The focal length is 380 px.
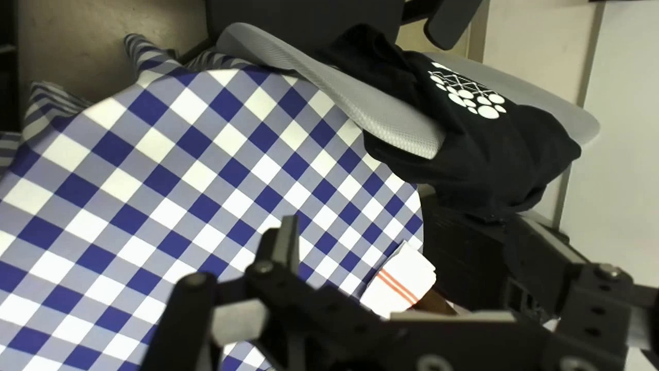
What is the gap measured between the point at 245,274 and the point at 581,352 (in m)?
0.085

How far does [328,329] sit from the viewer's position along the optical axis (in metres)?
0.084

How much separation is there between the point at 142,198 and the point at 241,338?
0.585m

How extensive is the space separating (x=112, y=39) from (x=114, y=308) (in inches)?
33.85

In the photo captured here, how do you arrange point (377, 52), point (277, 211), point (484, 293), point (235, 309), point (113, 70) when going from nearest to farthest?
point (235, 309), point (377, 52), point (277, 211), point (113, 70), point (484, 293)

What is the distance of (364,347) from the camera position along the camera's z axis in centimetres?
7.9

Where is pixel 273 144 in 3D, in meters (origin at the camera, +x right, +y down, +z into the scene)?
(-0.104, -0.079, 0.693)

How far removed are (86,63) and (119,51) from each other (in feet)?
0.329

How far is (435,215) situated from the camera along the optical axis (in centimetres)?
171.8

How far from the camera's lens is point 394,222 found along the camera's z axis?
2.950ft

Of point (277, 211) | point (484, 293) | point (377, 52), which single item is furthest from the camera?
point (484, 293)

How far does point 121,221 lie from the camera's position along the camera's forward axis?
0.620m

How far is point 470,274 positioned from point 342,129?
1158 millimetres

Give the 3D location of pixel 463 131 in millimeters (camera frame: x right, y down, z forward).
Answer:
(140, -59, 398)

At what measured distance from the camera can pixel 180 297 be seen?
99 millimetres

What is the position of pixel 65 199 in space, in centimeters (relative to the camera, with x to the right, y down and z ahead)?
(-40.0, 1.9, 57.2)

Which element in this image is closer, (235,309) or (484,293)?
(235,309)

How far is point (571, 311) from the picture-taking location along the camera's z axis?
92 millimetres

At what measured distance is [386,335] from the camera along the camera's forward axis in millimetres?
82

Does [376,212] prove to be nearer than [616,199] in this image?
Yes

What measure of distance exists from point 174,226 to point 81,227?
13.6 centimetres

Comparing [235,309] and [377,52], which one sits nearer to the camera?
[235,309]

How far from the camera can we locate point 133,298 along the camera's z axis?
67.0 cm
